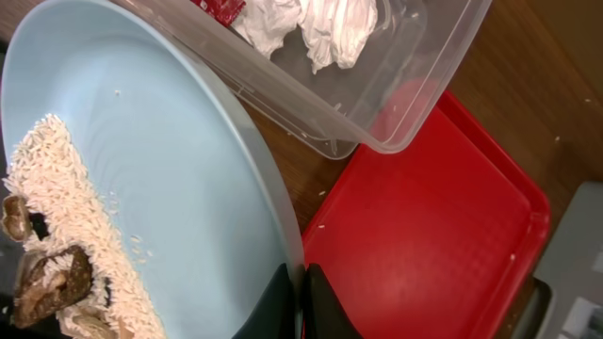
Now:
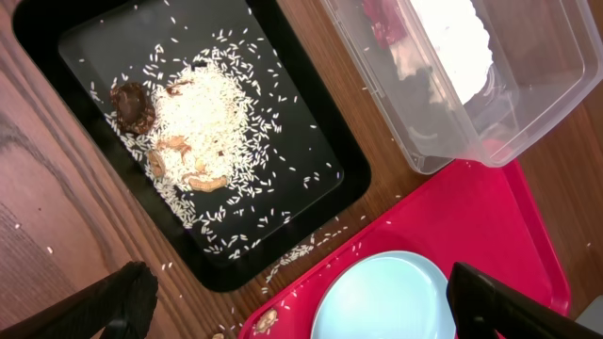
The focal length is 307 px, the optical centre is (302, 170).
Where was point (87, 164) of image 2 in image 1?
out of view
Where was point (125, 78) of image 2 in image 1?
out of view
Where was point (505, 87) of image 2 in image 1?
[406, 8]
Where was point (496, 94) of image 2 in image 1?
[399, 20]
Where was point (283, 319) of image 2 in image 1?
out of view
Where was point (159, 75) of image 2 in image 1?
out of view
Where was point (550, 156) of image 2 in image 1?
[489, 63]
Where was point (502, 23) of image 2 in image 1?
out of view
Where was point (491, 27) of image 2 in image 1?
out of view
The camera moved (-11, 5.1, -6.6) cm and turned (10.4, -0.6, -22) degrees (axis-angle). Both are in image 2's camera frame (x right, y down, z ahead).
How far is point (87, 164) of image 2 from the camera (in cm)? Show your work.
Match in image 1: out of view, so can't triangulate
Depth ≈ 26.3 cm
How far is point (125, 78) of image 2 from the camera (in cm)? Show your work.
Match in image 1: out of view, so can't triangulate
Depth ≈ 26.8 cm
